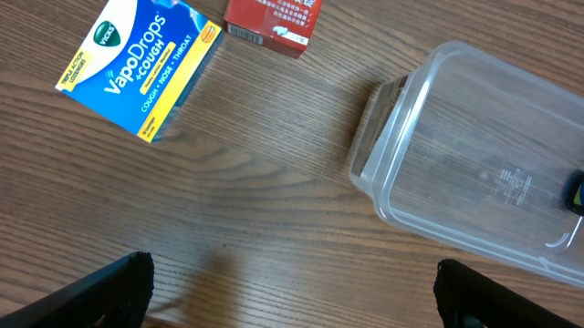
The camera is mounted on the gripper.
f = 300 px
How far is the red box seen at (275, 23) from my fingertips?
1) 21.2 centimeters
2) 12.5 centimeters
1) 21.2 centimeters
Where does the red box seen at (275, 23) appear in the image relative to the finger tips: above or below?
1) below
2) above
2) above
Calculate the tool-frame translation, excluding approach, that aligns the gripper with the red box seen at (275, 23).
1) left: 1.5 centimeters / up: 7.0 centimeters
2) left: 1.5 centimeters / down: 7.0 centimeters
1) left: 1.5 centimeters / up: 7.0 centimeters
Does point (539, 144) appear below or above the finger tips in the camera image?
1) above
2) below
1) above
